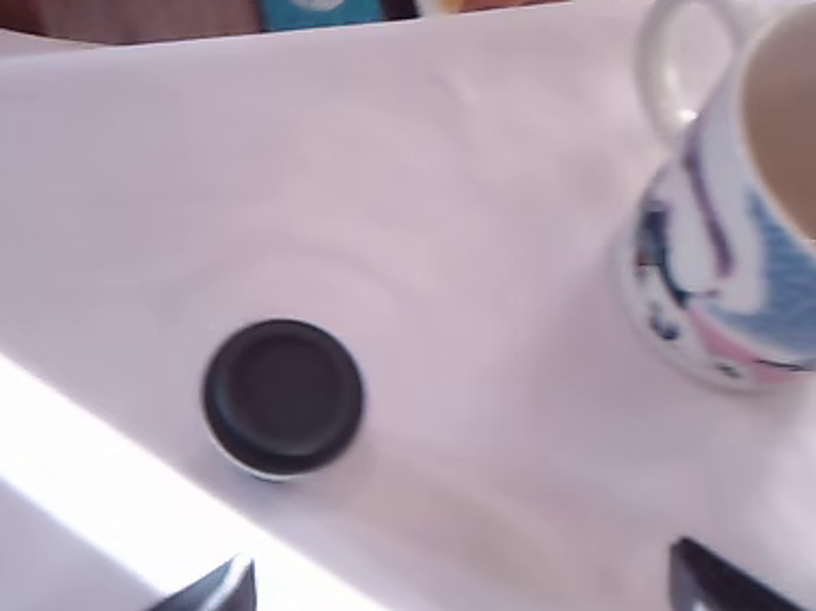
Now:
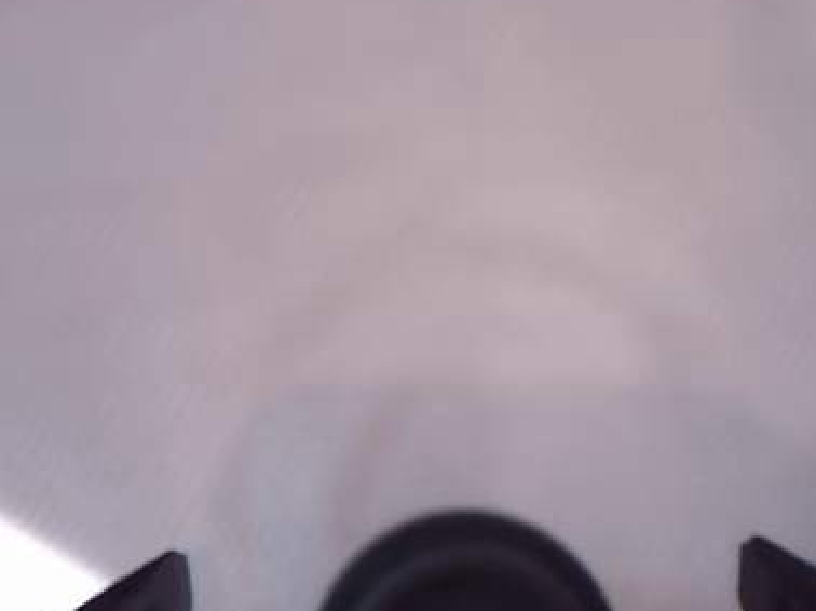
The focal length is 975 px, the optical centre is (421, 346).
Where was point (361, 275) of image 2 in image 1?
[231, 257]
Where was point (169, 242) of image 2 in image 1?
[124, 229]
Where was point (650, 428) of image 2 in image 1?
[388, 353]
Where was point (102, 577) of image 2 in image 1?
[63, 403]
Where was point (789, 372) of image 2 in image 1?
[465, 331]
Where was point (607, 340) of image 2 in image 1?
[366, 304]
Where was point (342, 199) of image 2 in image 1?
[223, 218]
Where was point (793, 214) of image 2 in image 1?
[467, 252]
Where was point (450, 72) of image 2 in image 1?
[286, 163]
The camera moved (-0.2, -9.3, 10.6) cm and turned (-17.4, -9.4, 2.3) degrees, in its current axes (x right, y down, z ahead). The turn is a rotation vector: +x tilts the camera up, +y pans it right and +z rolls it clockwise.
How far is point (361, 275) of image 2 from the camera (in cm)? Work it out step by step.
Same point in image 1: (231, 257)
Lens distortion: small
Corrected for the turn = (231, 257) rotated by (17.4, 9.4, -2.3) degrees = (376, -51)
Parallax in y = -51 - 275 = -326 px
Pixels from centre = -51 - 346 = -397 px
Depth = (focal length * move down - pixels from centre * move ahead) / parallax = (975 * (-9.3) - (-397) * 10.6) / (-326) = (-9067.5 - (-4208.2)) / (-326) = -4859.3 / (-326) = 14.9 cm
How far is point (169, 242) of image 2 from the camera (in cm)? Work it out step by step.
Same point in image 1: (124, 229)
Lens distortion: small
Corrected for the turn = (124, 229) rotated by (17.4, 9.4, -2.3) degrees = (265, -73)
Parallax in y = -73 - 242 = -315 px
Pixels from centre = -73 - 346 = -419 px
Depth = (focal length * move down - pixels from centre * move ahead) / parallax = (975 * (-9.3) - (-419) * 10.6) / (-315) = (-9067.5 - (-4441.4)) / (-315) = -4626.1 / (-315) = 14.7 cm
